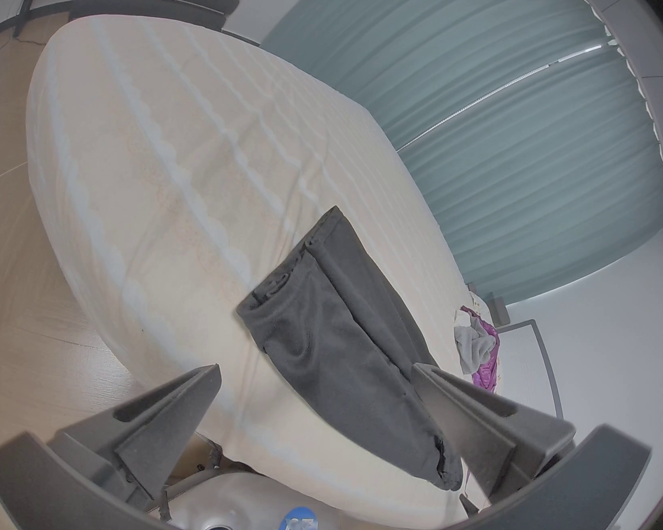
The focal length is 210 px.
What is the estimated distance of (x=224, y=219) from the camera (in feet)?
0.514

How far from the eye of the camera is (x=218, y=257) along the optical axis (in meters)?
0.143

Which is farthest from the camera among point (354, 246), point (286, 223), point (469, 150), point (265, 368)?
point (469, 150)

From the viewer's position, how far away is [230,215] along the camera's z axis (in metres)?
0.162

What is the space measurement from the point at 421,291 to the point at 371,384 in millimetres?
318

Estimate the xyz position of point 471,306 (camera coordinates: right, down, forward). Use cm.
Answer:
(96.5, 27.8, 127.6)

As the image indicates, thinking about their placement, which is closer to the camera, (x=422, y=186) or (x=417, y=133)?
(x=417, y=133)

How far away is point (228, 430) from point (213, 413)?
0.017 m

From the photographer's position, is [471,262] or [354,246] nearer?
[354,246]

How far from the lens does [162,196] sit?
12.0 centimetres

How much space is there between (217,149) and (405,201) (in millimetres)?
677

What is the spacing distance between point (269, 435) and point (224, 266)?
134 mm

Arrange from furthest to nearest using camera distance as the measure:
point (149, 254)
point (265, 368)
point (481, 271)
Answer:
point (481, 271), point (265, 368), point (149, 254)

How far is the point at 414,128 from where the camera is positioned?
1.340m

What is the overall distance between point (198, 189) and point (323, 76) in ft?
6.347

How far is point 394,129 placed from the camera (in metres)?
1.394

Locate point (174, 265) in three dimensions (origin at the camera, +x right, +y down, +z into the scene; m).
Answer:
(-0.104, 0.000, 0.117)

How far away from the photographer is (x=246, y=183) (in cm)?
18.6

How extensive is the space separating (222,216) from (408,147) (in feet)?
5.479

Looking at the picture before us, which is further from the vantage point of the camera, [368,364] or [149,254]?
[368,364]

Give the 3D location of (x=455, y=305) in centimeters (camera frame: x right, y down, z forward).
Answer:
(50.7, 16.2, 77.7)

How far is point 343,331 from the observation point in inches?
7.84

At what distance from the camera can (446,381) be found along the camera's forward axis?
70 mm
